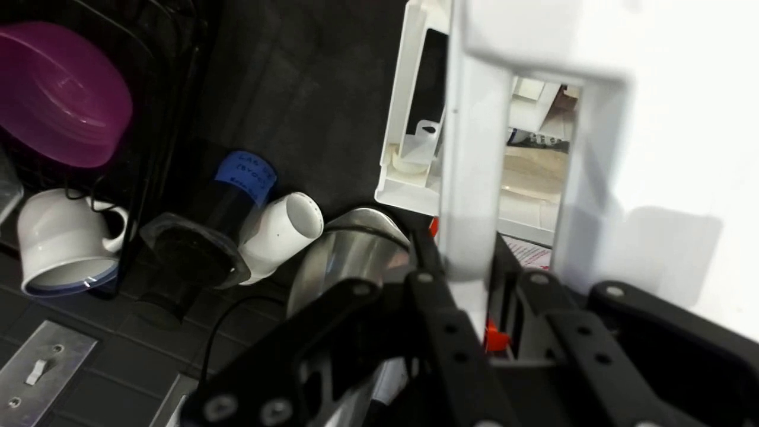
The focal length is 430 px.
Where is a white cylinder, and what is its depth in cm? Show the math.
Location: (284, 234)
Opposite edges: (259, 220), (289, 259)
Size in pixels = sqrt((289 - 259)**2 + (259 - 220)**2) = 49 px
Actual size ~ 5.3 cm
Distance = focal length * actual size / size in pixels = 430 * 5.3 / 49 = 46.5 cm
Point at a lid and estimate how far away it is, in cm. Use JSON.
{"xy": [670, 153], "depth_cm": 11.9}
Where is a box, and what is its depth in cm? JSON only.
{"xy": [409, 198], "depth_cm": 40.2}
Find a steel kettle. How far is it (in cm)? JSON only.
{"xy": [355, 254], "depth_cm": 46.5}
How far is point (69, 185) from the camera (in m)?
0.438
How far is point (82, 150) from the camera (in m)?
0.381
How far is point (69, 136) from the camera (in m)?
0.380
